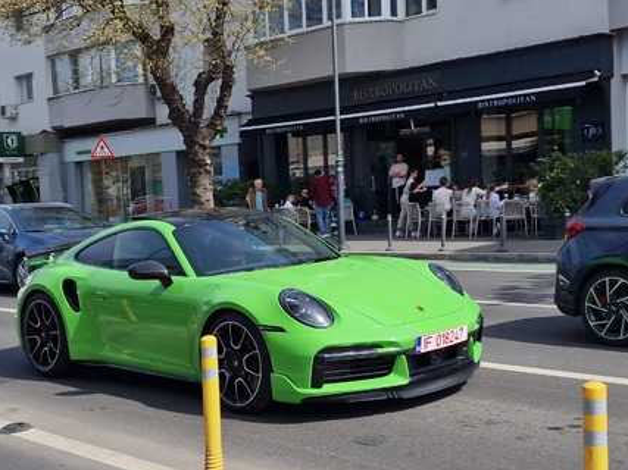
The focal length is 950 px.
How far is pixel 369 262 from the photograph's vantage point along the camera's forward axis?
7.61m

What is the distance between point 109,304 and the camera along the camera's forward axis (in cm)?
781

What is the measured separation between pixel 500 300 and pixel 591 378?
4.93 m

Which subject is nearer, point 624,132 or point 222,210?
point 222,210

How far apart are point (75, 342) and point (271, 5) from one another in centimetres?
1548

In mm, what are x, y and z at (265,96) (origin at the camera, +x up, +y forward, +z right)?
(4222, 29042, -1470)

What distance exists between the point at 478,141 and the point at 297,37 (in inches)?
247

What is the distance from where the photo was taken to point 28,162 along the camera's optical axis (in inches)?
1632

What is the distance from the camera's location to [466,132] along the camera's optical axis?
2406cm

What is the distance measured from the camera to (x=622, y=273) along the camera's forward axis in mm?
8441

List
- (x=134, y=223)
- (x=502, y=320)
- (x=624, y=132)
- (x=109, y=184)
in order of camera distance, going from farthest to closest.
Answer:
(x=109, y=184) → (x=624, y=132) → (x=502, y=320) → (x=134, y=223)

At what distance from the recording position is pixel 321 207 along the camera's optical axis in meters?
24.7

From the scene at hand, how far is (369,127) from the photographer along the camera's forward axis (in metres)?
26.6

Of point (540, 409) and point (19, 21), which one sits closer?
point (540, 409)

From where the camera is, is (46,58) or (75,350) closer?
(75,350)

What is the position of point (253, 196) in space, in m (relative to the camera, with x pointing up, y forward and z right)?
(1.07, 26.19, -1.65)

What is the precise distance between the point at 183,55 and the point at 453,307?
87.1 feet

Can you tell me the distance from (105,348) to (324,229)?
1704cm

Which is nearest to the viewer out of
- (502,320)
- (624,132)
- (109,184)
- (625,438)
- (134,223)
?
(625,438)

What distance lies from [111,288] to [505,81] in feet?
53.9

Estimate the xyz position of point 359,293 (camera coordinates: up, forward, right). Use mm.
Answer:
(-409, 6668, 321)

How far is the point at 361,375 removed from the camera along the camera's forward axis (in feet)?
20.7

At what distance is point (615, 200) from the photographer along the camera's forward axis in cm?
871
